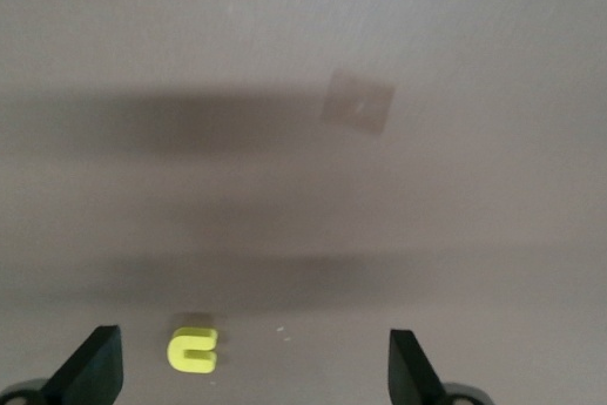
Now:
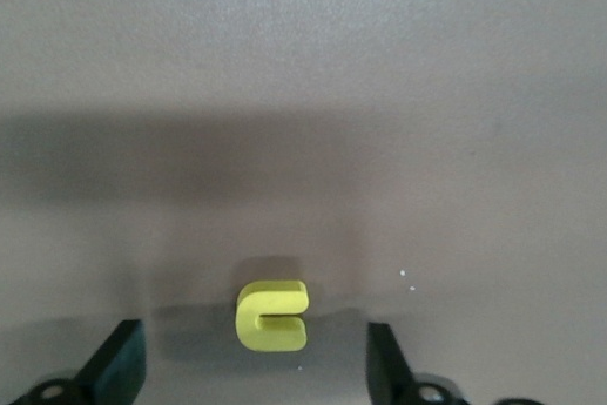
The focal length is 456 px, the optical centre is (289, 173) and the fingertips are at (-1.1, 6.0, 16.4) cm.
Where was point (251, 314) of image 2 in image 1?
[178, 348]
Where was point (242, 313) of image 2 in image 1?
[172, 346]
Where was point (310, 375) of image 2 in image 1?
[220, 387]
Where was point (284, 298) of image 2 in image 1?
[200, 341]
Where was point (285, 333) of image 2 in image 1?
[200, 362]
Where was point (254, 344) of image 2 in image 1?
[179, 366]
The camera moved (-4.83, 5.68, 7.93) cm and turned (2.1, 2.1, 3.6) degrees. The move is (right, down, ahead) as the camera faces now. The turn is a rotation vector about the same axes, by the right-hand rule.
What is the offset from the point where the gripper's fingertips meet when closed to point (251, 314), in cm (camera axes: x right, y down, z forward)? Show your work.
Same point in image 1: (178, 348)
Lens distortion: small
With the camera's turn undone = (178, 348) rotated by (-2.1, -2.1, -3.6) degrees = (170, 377)
Parallax in x = 170 - 251 = -81 px
Pixels from centre = 170 - 289 = -119 px
Depth = (focal length * move right - pixels from centre * move ahead) / parallax = (456 * (-4.83) - (-119) * 7.93) / (-81) = (-2202.48 - (-943.67)) / (-81) = -1258.81 / (-81) = 15.5 cm
Right of the camera = (x - centre x) * depth / focal length = (251 - 289) * 15.5 / 456 = -1.3 cm
Down from the camera = (y - centre y) * depth / focal length = (314 - 173) * 15.5 / 456 = 4.8 cm
Offset = (right, down, depth) - fingertips = (-1.3, 4.8, 15.5) - (-1.1, 6.0, 16.4) = (-0.2, -1.2, -0.9) cm
If I closed now, would that point be between the fingertips? maybe
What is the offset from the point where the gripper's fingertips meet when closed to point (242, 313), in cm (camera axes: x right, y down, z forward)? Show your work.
Same point in image 1: (172, 346)
Lens distortion: small
With the camera's turn undone = (172, 346) rotated by (-2.1, -2.1, -3.6) degrees = (164, 375)
Parallax in x = 164 - 242 = -78 px
Pixels from centre = 164 - 289 = -125 px
Depth = (focal length * move right - pixels from centre * move ahead) / parallax = (456 * (-4.83) - (-125) * 7.93) / (-78) = (-2202.48 - (-991.25)) / (-78) = -1211.23 / (-78) = 15.5 cm
Right of the camera = (x - centre x) * depth / focal length = (242 - 289) * 15.5 / 456 = -1.6 cm
Down from the camera = (y - centre y) * depth / focal length = (313 - 173) * 15.5 / 456 = 4.8 cm
Offset = (right, down, depth) - fingertips = (-1.6, 4.8, 15.5) - (-1.1, 6.0, 16.4) = (-0.5, -1.2, -0.9) cm
If I closed now, would that point be between the fingertips? maybe
